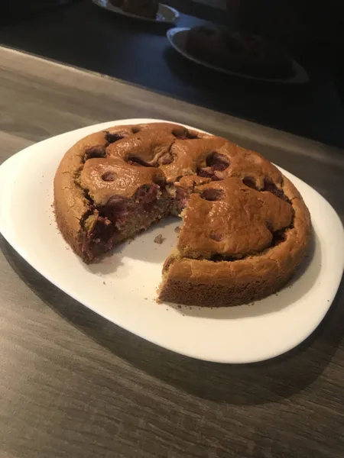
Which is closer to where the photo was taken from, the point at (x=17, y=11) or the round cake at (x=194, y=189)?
The round cake at (x=194, y=189).
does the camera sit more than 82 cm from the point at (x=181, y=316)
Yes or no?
No.
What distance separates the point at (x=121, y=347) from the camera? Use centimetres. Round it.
55 cm.
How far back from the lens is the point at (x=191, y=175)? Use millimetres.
618 mm.
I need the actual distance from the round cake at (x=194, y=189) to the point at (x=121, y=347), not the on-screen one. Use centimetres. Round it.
16 cm.
